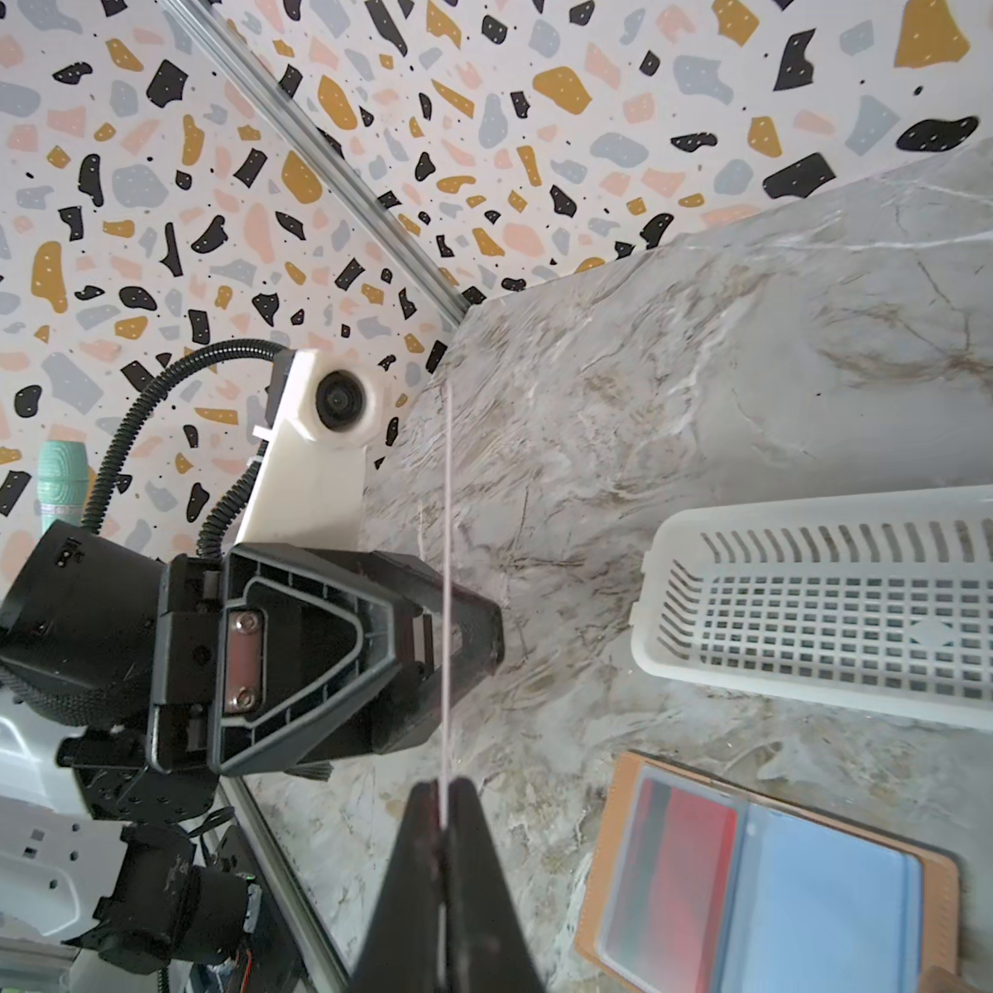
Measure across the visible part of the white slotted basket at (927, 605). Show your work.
Physical size ≈ 10.7 cm
Edges: (935, 721), (974, 486)
Size in pixels = √((974 - 935)² + (721 - 486)²) = 238 px
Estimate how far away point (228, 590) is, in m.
0.182
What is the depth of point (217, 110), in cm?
74.0
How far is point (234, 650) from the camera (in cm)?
17.3
